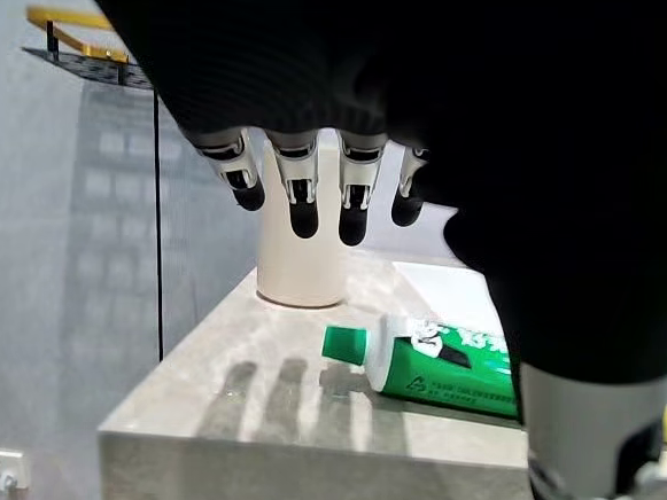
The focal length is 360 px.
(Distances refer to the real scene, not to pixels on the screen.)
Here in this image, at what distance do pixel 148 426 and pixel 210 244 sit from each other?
0.491 meters

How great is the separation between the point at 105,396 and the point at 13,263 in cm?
27.7

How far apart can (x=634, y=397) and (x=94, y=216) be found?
722 mm

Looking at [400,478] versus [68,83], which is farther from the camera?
[68,83]

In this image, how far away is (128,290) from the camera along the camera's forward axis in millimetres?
634

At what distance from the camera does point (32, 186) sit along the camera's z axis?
2.002 ft

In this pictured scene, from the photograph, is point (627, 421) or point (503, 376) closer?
point (627, 421)

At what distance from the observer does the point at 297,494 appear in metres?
0.154

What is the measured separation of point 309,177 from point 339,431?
11.8cm

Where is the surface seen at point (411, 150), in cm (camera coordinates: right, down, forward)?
(2.5, -3.1, 11.6)

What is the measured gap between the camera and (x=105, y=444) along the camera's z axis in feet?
0.503

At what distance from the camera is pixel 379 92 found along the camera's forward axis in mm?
65

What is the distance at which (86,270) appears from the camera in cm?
62.9

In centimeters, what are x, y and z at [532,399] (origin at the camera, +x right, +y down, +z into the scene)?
(4.2, 3.2, 7.3)

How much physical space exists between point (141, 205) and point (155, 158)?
0.266 feet

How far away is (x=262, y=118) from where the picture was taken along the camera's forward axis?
86 millimetres

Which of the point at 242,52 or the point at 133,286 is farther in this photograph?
the point at 133,286

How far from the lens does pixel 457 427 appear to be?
6.84 inches

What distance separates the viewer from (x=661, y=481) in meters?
0.157

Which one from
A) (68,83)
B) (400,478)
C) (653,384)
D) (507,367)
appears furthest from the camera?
(68,83)

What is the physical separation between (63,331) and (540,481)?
0.774 metres

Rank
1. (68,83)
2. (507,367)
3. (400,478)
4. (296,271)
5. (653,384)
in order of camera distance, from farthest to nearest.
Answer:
(68,83) → (296,271) → (507,367) → (400,478) → (653,384)

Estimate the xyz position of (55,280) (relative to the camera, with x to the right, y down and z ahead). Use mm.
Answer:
(-476, 54, 630)
